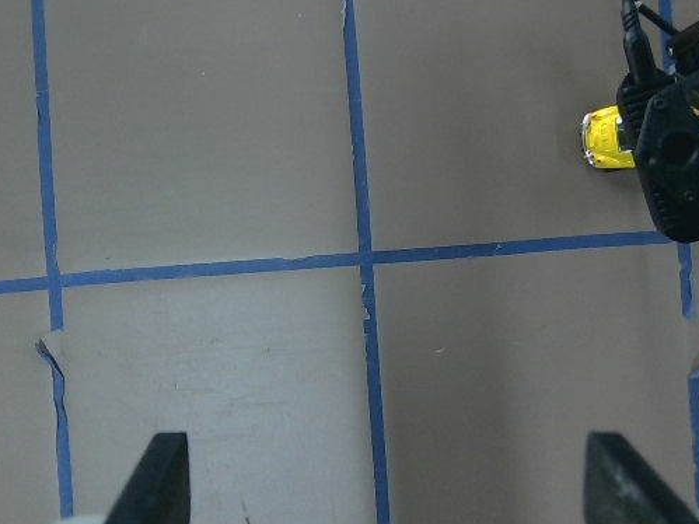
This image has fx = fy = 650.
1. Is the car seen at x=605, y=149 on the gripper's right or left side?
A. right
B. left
A. right
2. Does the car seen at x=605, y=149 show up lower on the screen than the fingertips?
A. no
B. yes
A. no
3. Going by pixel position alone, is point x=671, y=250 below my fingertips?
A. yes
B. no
B. no
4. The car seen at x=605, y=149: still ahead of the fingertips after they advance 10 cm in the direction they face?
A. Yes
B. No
A. Yes
